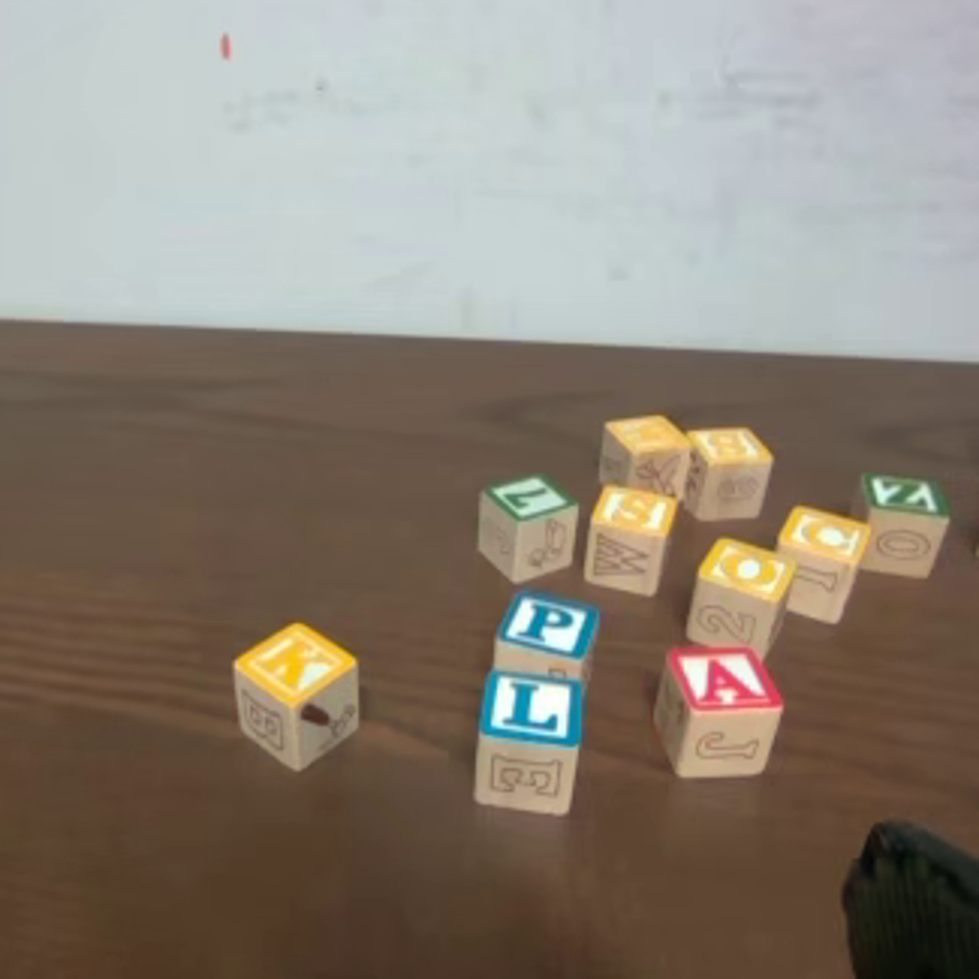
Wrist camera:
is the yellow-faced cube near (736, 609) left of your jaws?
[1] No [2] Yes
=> 1
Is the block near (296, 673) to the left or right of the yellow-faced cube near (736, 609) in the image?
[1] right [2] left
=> 2
